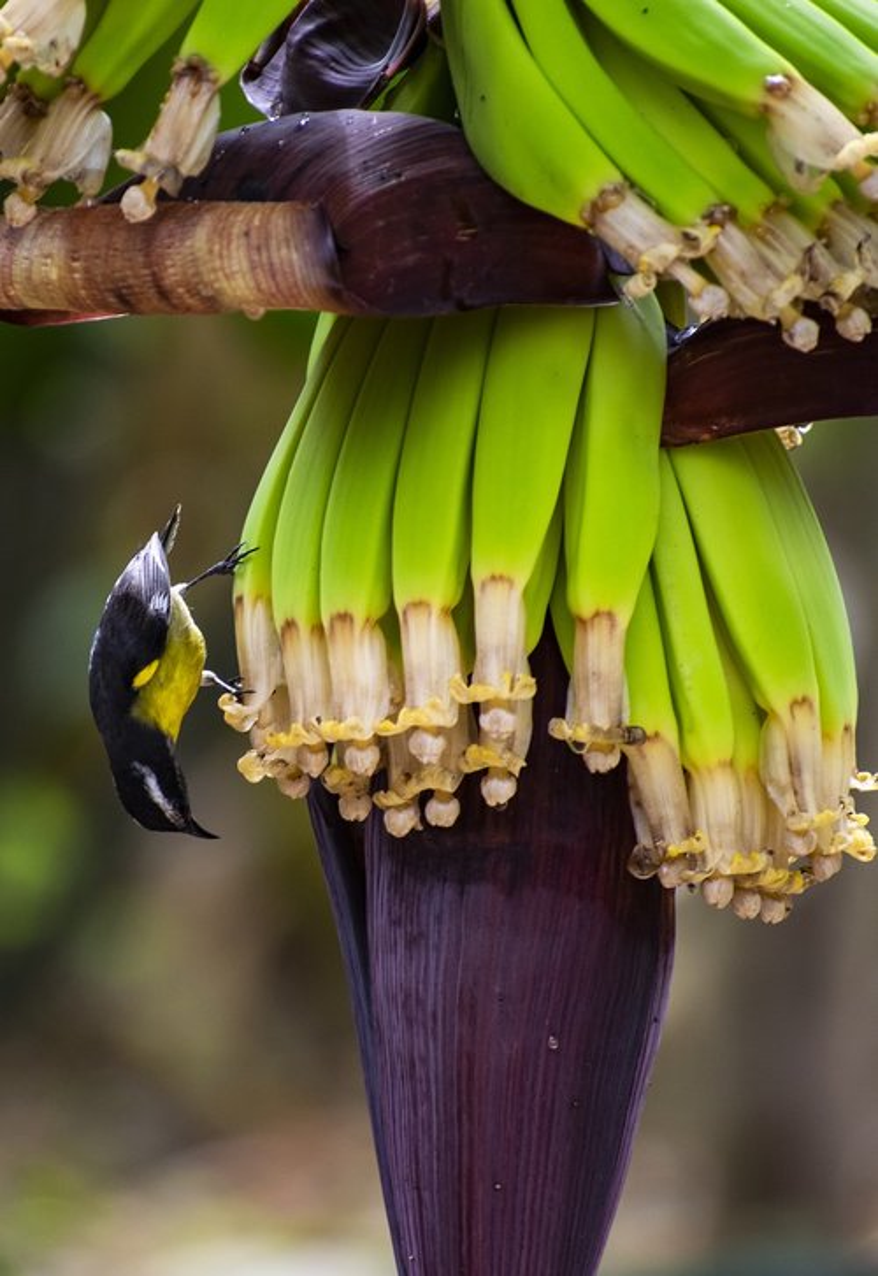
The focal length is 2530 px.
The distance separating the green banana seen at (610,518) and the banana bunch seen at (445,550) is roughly 2.2 inches.
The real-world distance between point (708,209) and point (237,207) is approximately 5.7 inches.
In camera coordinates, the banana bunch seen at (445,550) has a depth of 32.6 inches.
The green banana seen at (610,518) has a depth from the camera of 32.6 inches.
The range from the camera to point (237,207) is 30.8 inches.
